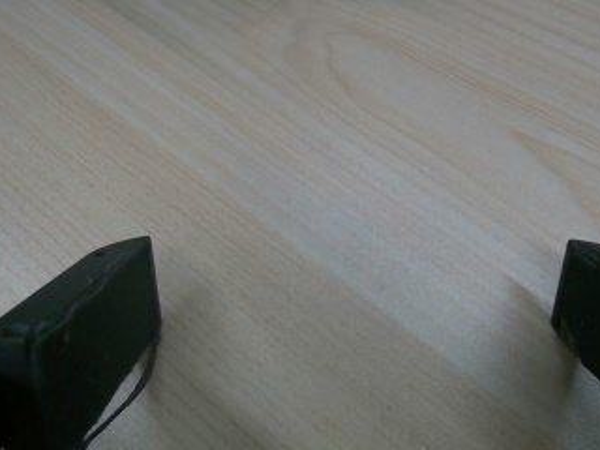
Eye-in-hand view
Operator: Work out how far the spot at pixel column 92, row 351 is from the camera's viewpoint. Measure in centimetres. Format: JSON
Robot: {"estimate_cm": 6.6}
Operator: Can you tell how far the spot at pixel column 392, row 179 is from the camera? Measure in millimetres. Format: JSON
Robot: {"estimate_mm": 116}
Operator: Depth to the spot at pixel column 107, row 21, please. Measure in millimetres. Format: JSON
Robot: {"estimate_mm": 151}
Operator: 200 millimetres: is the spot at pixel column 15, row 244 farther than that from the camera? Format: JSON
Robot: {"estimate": false}
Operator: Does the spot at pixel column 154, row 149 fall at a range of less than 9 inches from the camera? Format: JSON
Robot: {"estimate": true}
